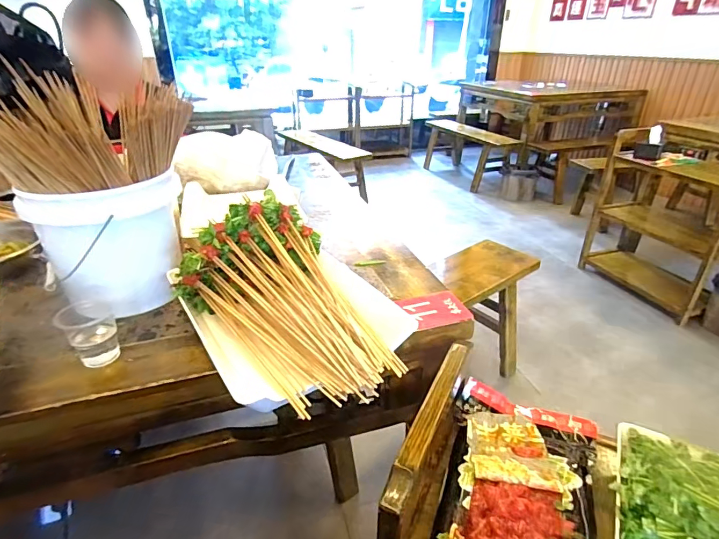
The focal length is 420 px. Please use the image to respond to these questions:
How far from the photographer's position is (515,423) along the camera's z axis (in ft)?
1.845

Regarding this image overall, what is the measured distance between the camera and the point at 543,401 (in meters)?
1.405

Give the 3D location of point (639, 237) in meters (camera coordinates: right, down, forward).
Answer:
(1.355, -0.155, 2.028)

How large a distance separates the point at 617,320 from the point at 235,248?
5.281 ft

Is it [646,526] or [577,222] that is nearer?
[646,526]

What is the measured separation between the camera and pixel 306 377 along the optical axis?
48.5 centimetres

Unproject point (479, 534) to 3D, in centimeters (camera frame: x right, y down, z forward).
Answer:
(13.0, 28.8, 45.4)

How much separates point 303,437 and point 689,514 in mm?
474

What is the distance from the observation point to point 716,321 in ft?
4.982

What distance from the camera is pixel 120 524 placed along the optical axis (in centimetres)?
113.6

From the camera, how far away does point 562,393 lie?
141.0 cm

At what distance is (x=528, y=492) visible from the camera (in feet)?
1.567

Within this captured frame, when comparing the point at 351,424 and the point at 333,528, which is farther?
the point at 333,528

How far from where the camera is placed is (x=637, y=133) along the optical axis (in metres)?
1.771

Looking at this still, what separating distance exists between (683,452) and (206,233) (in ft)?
2.172

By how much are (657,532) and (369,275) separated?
1.630 feet

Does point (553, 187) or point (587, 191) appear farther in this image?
point (553, 187)

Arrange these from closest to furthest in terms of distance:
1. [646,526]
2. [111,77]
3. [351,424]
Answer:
1. [646,526]
2. [351,424]
3. [111,77]

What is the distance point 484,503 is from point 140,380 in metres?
0.440

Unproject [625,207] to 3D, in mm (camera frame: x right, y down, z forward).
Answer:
(1212, -283, 1909)

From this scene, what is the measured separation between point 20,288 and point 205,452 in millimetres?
450

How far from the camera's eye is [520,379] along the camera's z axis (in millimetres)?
1453

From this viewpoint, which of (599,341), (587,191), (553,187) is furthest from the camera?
(553,187)
